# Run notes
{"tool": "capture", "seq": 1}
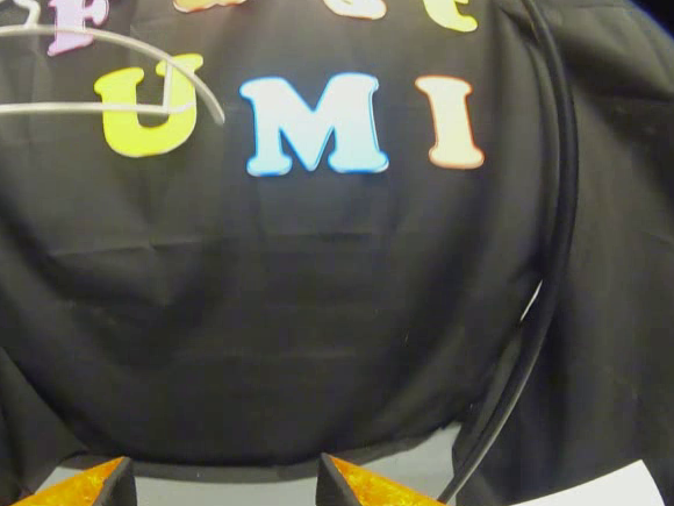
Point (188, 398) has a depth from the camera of 95.2 cm.
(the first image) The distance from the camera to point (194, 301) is 90.5 cm.
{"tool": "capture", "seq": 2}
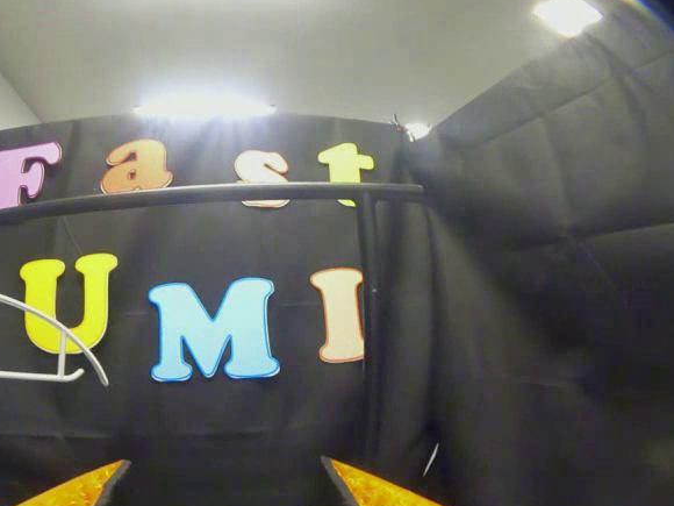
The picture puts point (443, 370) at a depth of 94.8 cm.
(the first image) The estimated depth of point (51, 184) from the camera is 74.0 cm.
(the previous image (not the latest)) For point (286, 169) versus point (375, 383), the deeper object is point (375, 383).
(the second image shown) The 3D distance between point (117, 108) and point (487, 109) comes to 246.2 cm.
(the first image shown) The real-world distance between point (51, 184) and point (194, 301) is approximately 52.8 cm.
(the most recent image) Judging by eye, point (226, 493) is 79.0 cm from the camera.
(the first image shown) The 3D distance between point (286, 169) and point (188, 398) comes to 77.6 cm.
